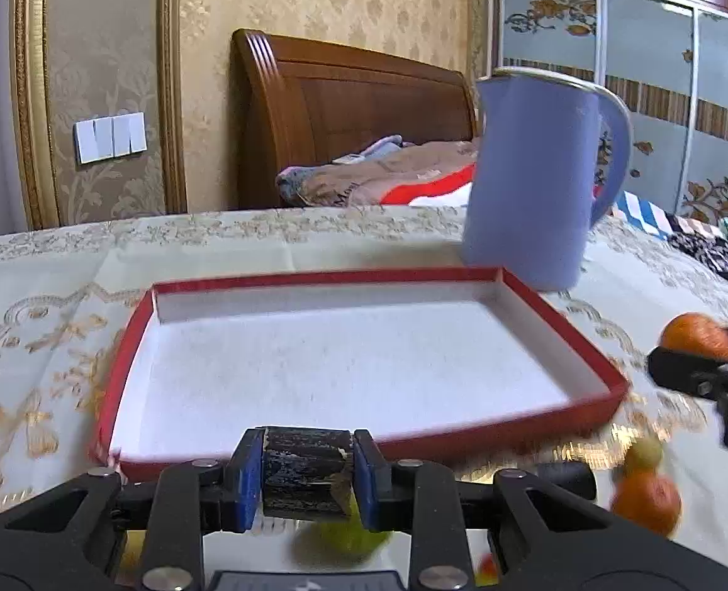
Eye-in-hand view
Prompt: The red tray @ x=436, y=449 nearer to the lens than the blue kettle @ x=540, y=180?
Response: yes

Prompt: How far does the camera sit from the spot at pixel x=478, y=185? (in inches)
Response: approx. 20.4 in

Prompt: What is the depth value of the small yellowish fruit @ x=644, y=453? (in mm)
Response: approx. 244 mm

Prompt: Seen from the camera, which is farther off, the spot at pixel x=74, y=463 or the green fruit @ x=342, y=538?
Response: the spot at pixel x=74, y=463

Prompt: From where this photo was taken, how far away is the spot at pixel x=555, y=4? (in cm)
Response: approx. 298.6 cm

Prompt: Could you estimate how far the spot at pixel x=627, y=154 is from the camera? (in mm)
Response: approx. 499 mm

